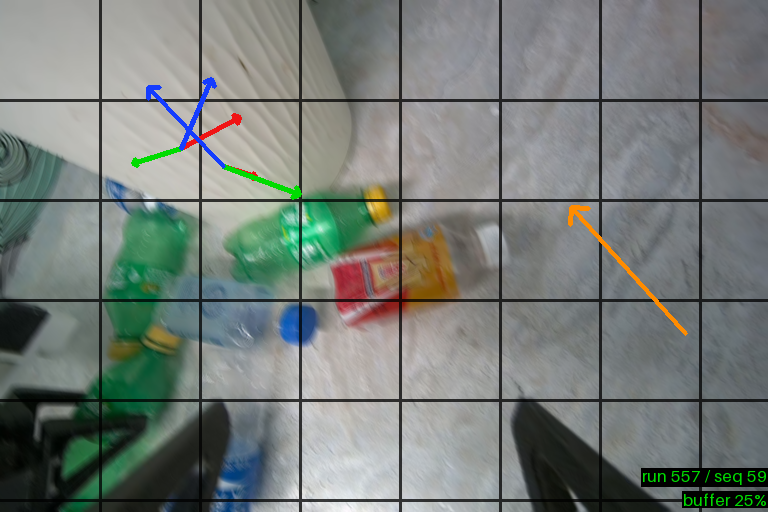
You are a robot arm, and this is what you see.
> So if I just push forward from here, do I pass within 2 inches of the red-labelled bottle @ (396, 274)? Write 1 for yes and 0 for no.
1
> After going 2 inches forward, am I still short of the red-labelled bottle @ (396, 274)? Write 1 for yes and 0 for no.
1
